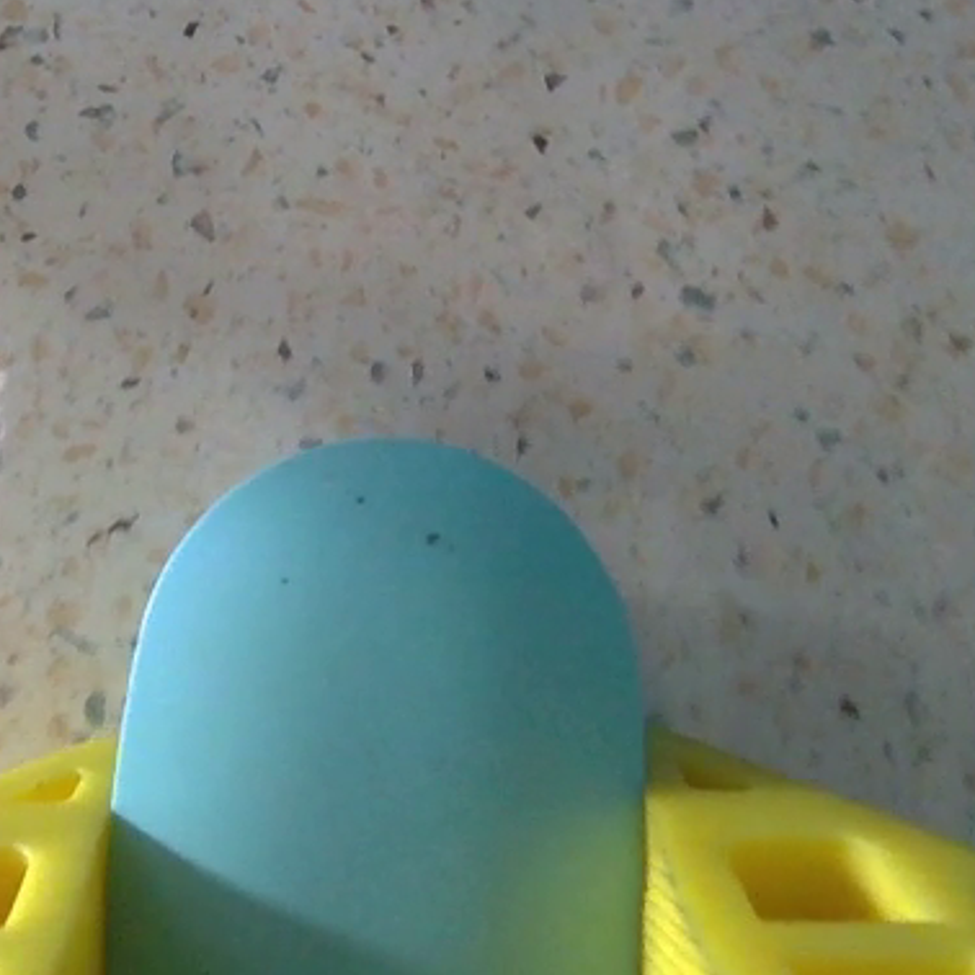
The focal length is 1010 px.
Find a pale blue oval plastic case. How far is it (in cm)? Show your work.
Pixel: (380, 795)
Endpoints: (122, 733), (643, 733)
Size in pixels = 643 - 122 = 521 px
True size ≈ 4.0 cm
Depth = focal length · true size / size in pixels = 1010 · 4.0 / 521 = 7.8 cm
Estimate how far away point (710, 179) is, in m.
0.118
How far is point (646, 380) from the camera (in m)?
0.112
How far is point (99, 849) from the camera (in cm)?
7.0
